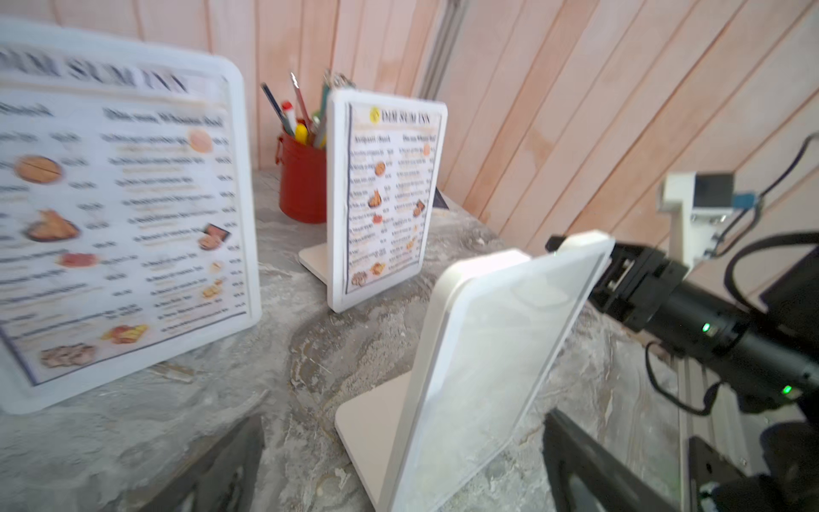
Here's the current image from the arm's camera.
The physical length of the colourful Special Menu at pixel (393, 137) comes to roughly 7.4 in.
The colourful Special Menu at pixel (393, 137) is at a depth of 11.9 in.
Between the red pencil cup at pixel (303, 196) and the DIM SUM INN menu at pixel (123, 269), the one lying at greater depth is the red pencil cup.
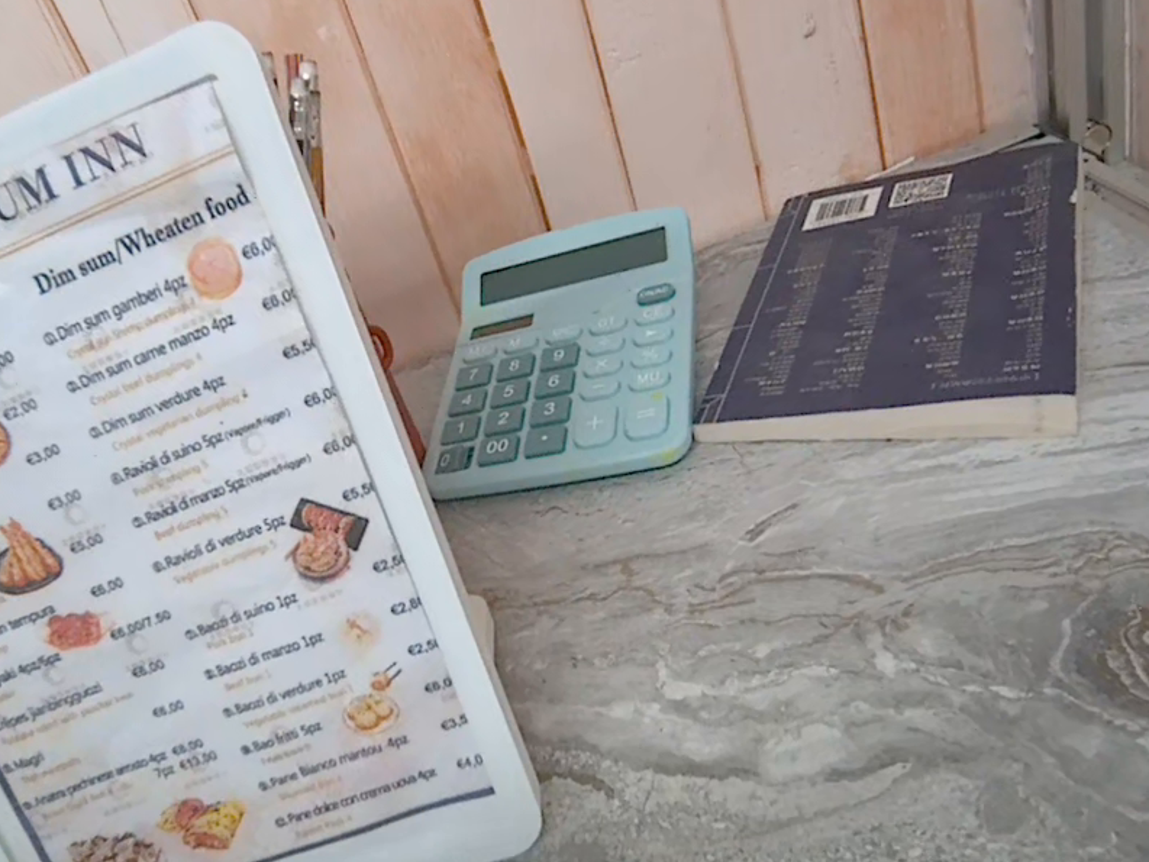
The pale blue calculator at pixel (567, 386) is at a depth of 17.3 in.
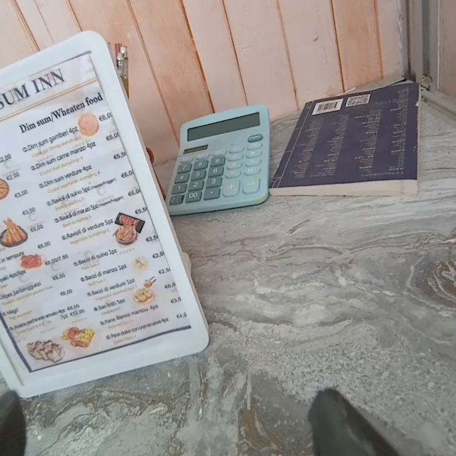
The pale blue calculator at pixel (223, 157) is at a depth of 18.1 in.
